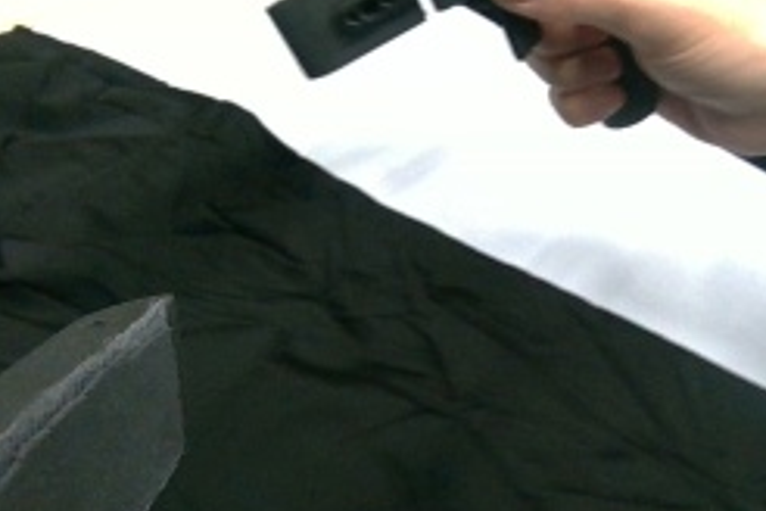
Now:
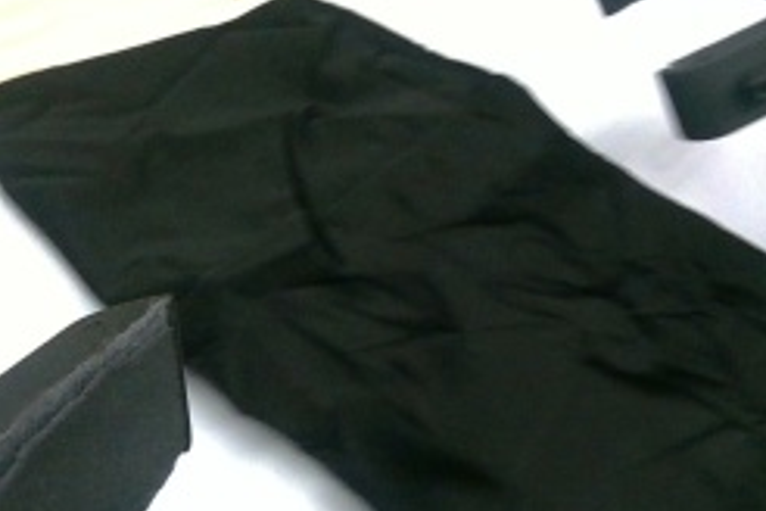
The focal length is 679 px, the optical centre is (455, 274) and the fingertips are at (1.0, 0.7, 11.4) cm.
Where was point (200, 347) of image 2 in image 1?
out of view
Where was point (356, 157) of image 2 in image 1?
[51, 175]
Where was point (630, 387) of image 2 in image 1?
[324, 383]
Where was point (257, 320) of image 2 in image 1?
out of view
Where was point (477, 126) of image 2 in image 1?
[191, 145]
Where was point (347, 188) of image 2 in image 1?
[34, 203]
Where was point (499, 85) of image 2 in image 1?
[222, 110]
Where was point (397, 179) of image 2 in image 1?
[92, 193]
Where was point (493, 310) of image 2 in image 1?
[183, 314]
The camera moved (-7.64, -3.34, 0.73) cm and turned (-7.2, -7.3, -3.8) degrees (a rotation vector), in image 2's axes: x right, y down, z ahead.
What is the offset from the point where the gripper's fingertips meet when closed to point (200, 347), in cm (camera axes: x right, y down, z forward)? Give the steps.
In image 1: out of view, so can't triangulate
Depth by eye ≈ 19.6 cm
Right of the camera = (x - centre x) × depth / focal length = (200 - 455) × 19.6 / 679 = -7.4 cm
Down from the camera = (y - centre y) × depth / focal length = (347 - 274) × 19.6 / 679 = 2.1 cm
Offset = (right, down, depth) - fingertips = (-7.4, 2.1, 19.6) - (1.0, 0.7, 11.4) = (-8.4, 1.4, 8.2) cm
Would the fingertips close on that exact spot? no
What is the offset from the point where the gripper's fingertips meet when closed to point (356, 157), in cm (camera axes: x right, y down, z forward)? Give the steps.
In image 1: (51, 175)
Lens distortion: small
With the camera's turn undone = (51, 175) rotated by (7.2, 7.3, 3.8) degrees = (161, 72)
Parallax in x = 161 - 356 = -195 px
Pixels from centre = 161 - 455 = -294 px
Depth = (focal length × move right - pixels from centre × move ahead) / parallax = (679 × (-7.64) - (-294) × 0.73) / (-195) = (-5187.56 - (-214.62)) / (-195) = -4972.94 / (-195) = 25.5 cm
Right of the camera = (x - centre x) × depth / focal length = (356 - 455) × 25.5 / 679 = -3.7 cm
Down from the camera = (y - centre y) × depth / focal length = (157 - 274) × 25.5 / 679 = -4.4 cm
Offset = (right, down, depth) - fingertips = (-3.7, -4.4, 25.5) - (1.0, 0.7, 11.4) = (-4.7, -5.1, 14.1) cm
Would the fingertips close on that exact spot? no
